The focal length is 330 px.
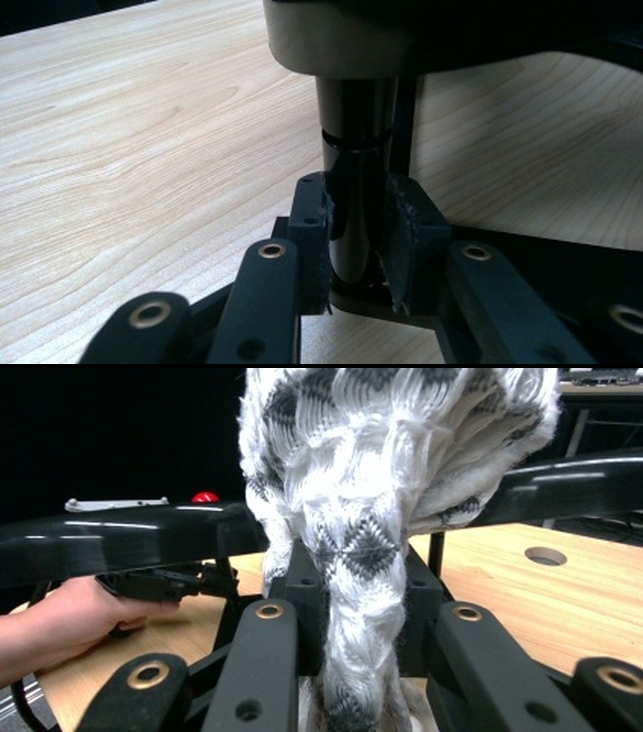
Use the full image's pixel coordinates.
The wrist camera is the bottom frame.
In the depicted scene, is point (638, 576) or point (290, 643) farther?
point (638, 576)

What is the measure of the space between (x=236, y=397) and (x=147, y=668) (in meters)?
1.43

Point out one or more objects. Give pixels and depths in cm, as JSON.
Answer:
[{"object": "sock", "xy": [379, 467], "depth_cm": 7.2}]

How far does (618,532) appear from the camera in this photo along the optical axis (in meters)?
1.44

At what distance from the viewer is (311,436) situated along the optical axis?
7.8 cm

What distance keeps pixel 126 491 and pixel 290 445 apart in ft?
3.95

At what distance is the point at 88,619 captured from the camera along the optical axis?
12.50 inches

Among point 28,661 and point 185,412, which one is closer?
point 28,661

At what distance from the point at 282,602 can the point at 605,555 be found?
0.53 m

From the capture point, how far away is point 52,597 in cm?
31.9

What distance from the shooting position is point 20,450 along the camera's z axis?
2.768ft

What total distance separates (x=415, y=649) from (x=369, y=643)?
0.063 ft

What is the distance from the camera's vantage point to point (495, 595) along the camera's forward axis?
0.39 metres

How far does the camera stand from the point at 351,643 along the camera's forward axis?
0.07 metres

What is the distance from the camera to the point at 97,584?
0.32 meters

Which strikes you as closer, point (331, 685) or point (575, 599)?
point (331, 685)

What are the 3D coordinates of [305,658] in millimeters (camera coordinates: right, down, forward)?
(-4, 27, 82)

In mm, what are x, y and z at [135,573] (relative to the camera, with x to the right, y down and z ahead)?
(-178, 22, 316)
